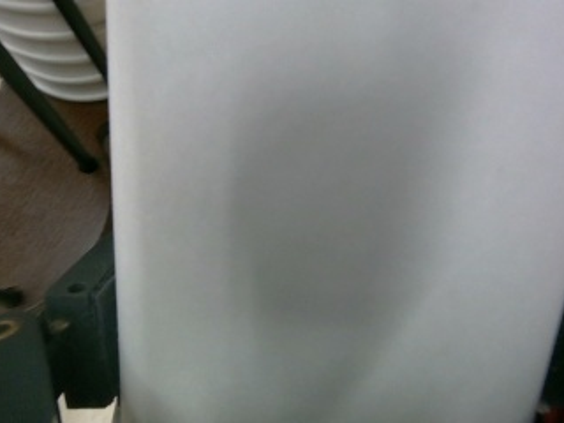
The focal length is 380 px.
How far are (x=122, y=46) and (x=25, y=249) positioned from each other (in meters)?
0.149

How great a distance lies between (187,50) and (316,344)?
42 mm

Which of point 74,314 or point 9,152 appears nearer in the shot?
point 74,314

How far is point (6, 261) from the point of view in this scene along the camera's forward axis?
0.519 ft

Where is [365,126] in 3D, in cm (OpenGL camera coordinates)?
(1.0, 1.0, -4.7)

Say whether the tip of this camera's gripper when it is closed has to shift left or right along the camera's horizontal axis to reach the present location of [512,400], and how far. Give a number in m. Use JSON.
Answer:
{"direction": "right", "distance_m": 0.029}

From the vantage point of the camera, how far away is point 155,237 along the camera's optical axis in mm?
52

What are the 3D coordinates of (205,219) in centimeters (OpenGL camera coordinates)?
(-1.0, -0.1, -5.0)

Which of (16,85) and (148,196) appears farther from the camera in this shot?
(16,85)

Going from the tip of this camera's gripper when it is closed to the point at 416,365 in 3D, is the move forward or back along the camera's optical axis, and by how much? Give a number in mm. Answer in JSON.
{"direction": "back", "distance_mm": 59}

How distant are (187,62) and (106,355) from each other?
0.175 feet

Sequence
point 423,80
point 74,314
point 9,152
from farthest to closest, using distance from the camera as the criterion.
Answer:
point 9,152
point 74,314
point 423,80

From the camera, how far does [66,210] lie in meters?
0.168

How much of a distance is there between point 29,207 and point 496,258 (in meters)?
0.182

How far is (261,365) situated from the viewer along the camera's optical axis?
0.055m

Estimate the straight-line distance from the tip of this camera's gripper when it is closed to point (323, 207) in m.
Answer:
0.065

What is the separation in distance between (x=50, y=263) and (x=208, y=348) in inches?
5.44

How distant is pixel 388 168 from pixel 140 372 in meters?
0.049

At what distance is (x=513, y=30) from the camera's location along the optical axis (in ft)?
0.145

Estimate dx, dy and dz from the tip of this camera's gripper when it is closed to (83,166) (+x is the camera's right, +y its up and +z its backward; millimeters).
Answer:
(-96, 28, -56)

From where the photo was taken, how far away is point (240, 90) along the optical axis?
0.046 meters

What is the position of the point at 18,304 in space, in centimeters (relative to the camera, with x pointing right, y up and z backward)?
(-10.9, -3.8, -15.4)

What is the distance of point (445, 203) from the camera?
4.9 centimetres

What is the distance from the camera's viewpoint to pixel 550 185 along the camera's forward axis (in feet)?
0.162

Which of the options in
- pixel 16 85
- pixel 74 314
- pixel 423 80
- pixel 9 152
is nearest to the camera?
pixel 423 80

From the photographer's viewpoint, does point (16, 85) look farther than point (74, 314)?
Yes

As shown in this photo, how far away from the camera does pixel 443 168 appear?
0.157 ft
